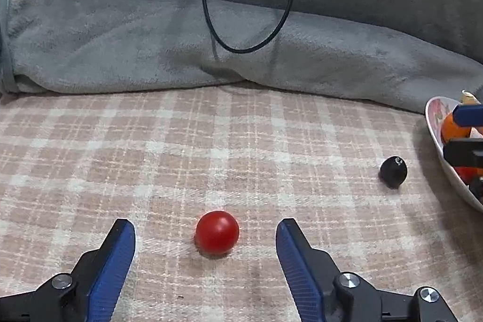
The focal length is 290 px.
Query: How wide should I open the fingers to get around the small red tomato? Report lengths in inches. Digits only.
Result: 1.0
Query: Which has the larger depth value, the small red tomato or the grey blanket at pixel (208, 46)?
Result: grey blanket
